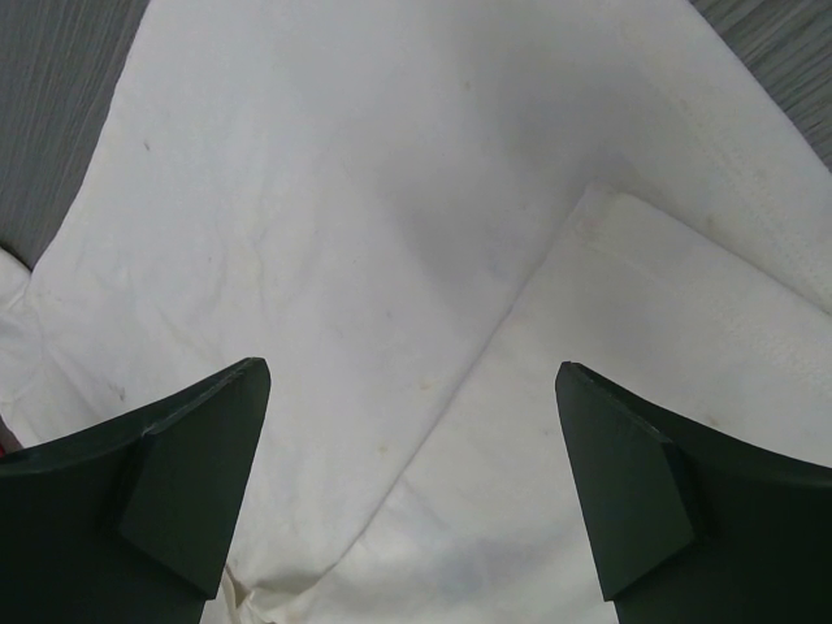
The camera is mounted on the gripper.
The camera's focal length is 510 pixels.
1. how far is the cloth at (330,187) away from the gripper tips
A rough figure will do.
~120 millimeters
